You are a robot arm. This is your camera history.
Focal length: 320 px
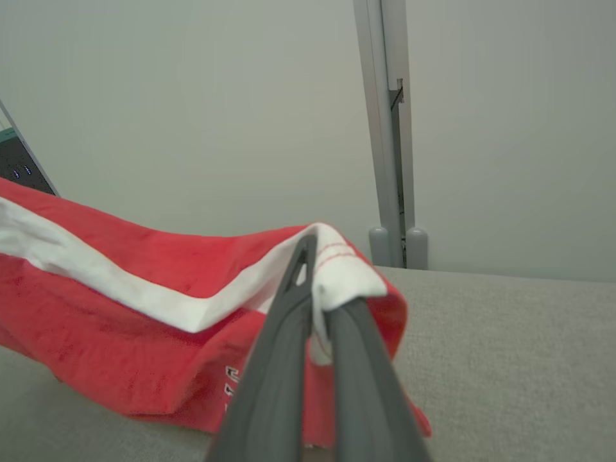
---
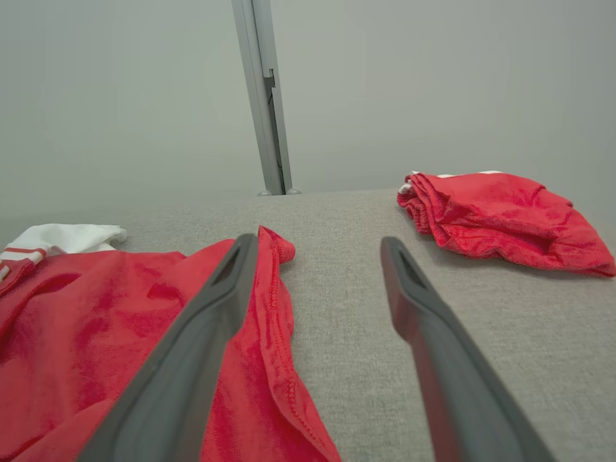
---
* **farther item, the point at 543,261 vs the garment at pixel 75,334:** the point at 543,261
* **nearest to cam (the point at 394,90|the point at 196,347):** the point at 196,347
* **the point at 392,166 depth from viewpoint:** 68.3 centimeters
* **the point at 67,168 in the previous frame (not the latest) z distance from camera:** 87.6 centimeters
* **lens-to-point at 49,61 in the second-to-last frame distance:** 67.8 centimeters
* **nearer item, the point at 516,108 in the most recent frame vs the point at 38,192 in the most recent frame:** the point at 516,108 in the most recent frame
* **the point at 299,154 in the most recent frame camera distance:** 68.7 centimeters
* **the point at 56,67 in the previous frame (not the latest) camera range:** 68.0 centimeters
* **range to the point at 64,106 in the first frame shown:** 74.2 centimeters
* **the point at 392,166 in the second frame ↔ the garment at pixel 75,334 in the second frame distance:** 62.3 centimeters
